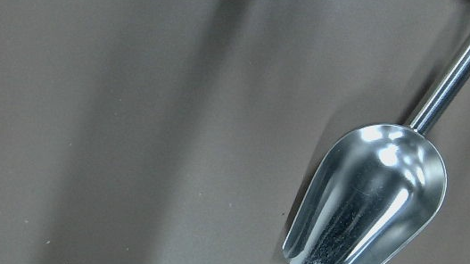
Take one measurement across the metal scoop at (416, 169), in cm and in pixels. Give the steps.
Real size: about 7.7 cm
Endpoints: (375, 125), (442, 198)
Size in the image = sqrt((442 - 375)^2 + (198 - 125)^2) = 99 px
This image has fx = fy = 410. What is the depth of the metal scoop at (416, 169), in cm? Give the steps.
Distance = focal length * real size / size in the image = 410 * 7.7 / 99 = 31.9 cm
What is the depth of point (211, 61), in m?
0.341
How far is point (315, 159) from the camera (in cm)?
35.1
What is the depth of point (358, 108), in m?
0.350
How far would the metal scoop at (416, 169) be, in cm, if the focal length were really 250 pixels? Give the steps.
Distance = focal length * real size / size in the image = 250 * 7.7 / 99 = 19.4 cm
